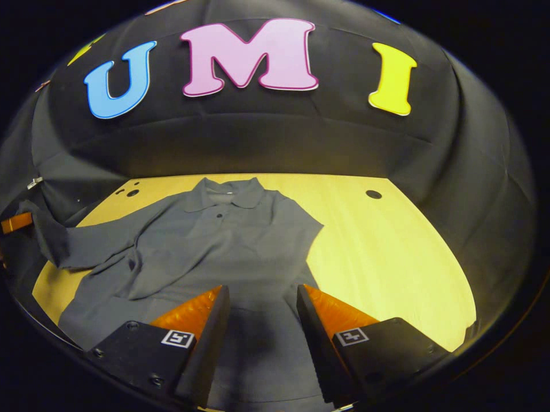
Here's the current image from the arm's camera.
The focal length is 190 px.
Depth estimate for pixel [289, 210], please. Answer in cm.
42.3 centimetres, roughly.
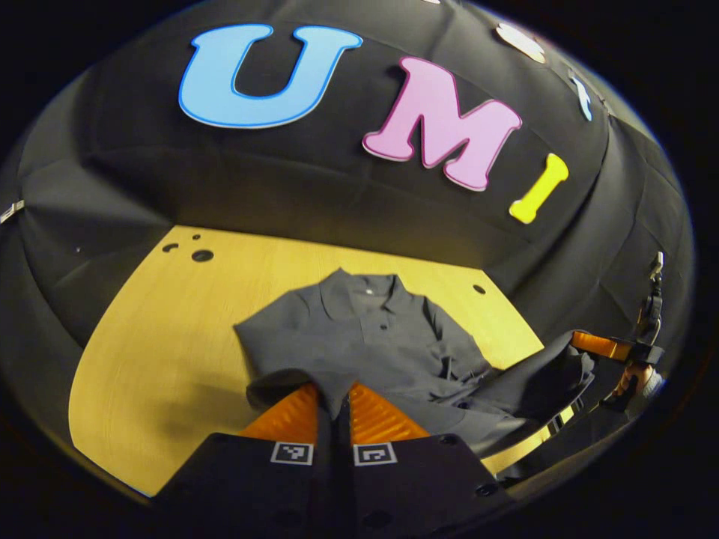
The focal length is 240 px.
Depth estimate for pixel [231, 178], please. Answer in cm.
43.8 centimetres, roughly.
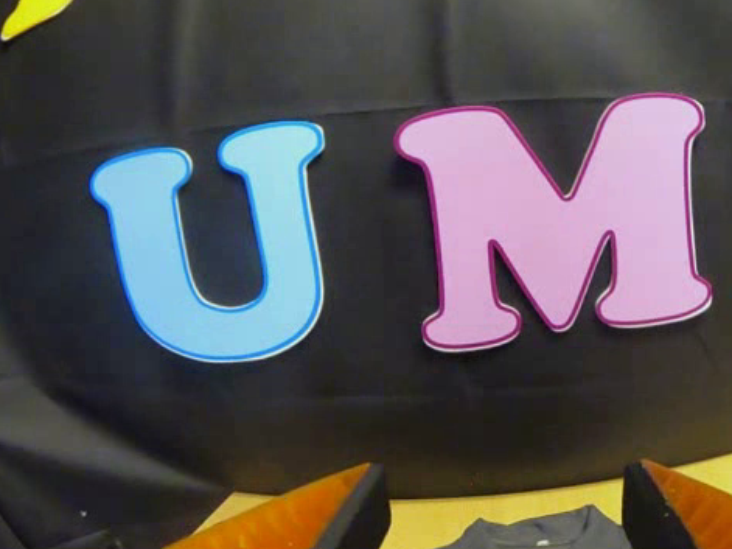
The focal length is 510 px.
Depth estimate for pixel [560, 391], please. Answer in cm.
57.2 centimetres, roughly.
